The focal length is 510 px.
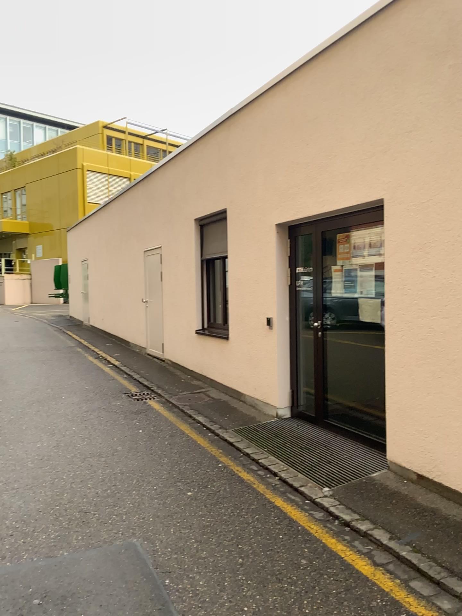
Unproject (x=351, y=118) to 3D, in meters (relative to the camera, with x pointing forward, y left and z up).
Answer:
(4.48, -1.06, 1.61)

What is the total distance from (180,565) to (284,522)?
0.81 meters

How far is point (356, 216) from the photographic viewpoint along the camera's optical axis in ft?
15.6

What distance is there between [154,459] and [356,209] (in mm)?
2874

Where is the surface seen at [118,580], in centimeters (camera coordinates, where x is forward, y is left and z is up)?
(268, 59, -146)

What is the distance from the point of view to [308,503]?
3.65 metres

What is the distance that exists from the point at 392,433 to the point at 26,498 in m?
2.77

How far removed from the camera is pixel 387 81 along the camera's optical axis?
4.06 metres

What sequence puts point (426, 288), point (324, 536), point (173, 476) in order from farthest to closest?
point (173, 476) → point (426, 288) → point (324, 536)

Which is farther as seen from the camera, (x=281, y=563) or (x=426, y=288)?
(x=426, y=288)

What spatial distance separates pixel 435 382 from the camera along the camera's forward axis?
3.70 metres

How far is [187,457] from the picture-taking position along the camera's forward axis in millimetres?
4582

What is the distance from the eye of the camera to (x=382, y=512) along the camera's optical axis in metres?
3.43

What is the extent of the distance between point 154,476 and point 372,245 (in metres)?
2.72

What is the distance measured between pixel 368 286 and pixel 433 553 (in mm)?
2310

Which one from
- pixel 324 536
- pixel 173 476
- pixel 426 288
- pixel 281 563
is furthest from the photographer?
pixel 173 476

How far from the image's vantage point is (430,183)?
3.69 metres

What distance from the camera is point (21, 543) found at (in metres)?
3.01

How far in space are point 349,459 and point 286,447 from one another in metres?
0.64

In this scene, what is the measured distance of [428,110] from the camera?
369 centimetres

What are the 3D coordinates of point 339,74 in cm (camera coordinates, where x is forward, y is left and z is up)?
(461, -99, 204)

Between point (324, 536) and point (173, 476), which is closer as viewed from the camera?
point (324, 536)
